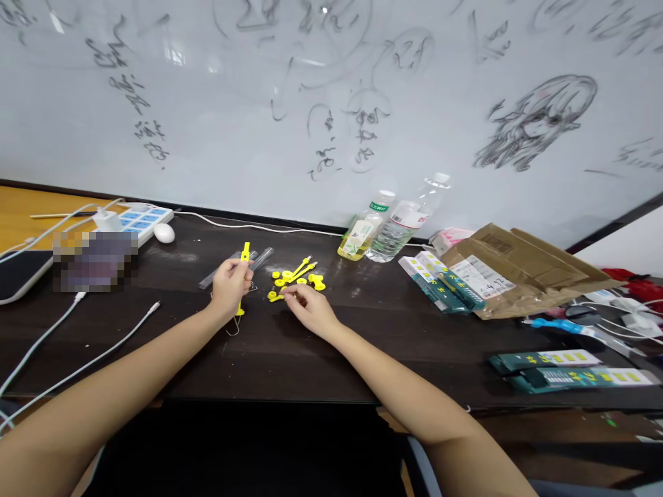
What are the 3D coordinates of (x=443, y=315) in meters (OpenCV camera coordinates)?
(0.250, 0.201, 0.539)

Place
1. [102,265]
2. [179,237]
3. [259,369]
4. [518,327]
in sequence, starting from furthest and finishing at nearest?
[518,327] → [179,237] → [102,265] → [259,369]

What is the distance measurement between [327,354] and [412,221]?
0.41 meters

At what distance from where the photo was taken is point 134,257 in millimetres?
419

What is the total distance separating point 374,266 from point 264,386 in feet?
1.58

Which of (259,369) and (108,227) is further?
(108,227)

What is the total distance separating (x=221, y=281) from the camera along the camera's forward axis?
338 millimetres

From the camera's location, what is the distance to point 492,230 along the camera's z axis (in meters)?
0.57

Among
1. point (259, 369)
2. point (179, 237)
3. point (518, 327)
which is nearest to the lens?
point (259, 369)

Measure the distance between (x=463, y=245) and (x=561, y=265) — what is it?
0.597ft

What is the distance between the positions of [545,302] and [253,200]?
0.75 metres

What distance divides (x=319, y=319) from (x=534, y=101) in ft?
2.31

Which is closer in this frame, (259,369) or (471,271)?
(259,369)

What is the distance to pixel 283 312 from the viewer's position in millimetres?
423

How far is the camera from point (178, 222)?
1.892 ft

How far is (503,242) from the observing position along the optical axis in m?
0.56

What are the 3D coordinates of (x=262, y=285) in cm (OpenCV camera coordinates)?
(-14.9, 10.3, 46.2)

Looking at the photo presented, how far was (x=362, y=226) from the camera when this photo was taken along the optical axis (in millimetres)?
550

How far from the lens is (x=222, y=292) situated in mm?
326

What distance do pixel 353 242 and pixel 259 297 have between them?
0.29 metres

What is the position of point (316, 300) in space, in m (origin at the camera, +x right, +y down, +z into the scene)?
(-0.025, 0.113, 0.365)

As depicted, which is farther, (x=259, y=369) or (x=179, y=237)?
(x=179, y=237)

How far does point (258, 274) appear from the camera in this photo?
489mm
